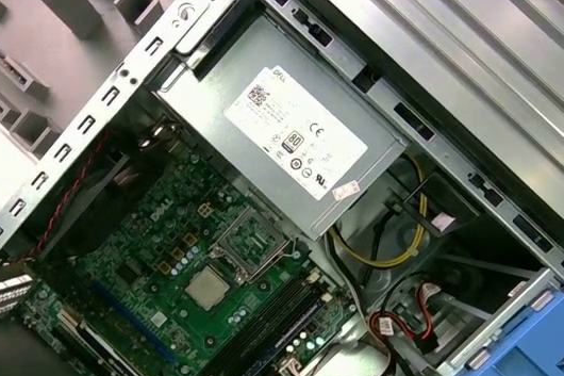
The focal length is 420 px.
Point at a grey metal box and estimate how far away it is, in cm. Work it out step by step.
Location: (203, 101)
Opposite edges: (236, 167), (327, 70)
Size in the image = √((327 − 236)² + (167 − 70)²) = 133 px
True size ≈ 7.8 cm
Distance from the camera = focal length × true size / size in the image = 420 × 7.8 / 133 = 24.6 cm
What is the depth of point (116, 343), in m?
0.352
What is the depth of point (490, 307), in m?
0.260
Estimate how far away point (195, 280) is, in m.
0.404
